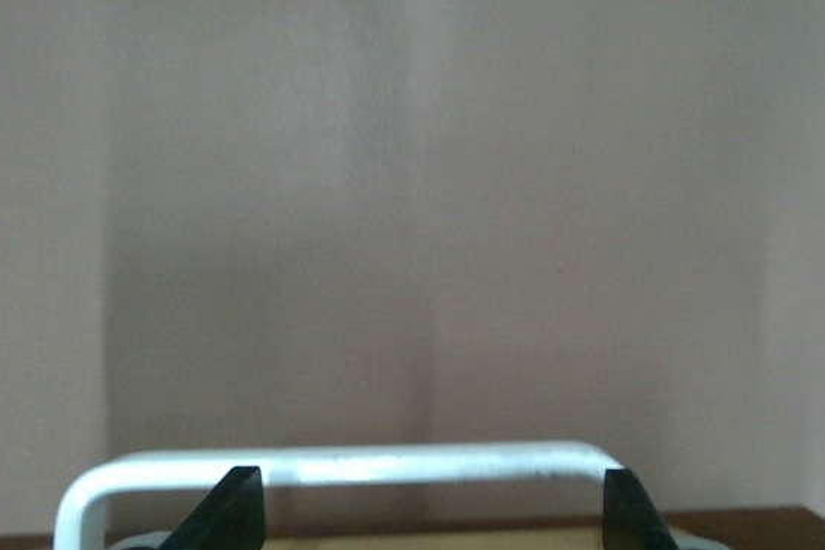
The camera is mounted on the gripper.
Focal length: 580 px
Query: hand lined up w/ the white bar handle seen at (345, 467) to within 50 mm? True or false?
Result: True.
